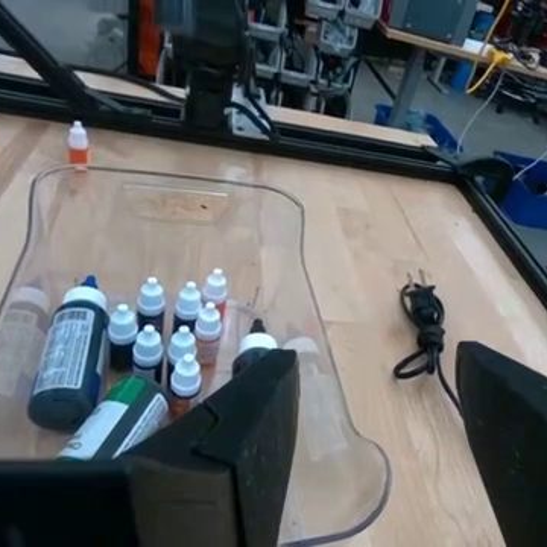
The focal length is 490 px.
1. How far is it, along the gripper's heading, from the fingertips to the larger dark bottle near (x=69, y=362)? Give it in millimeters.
roughly 148 millimeters
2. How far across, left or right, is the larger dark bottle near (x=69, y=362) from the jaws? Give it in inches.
6.3 inches to the left
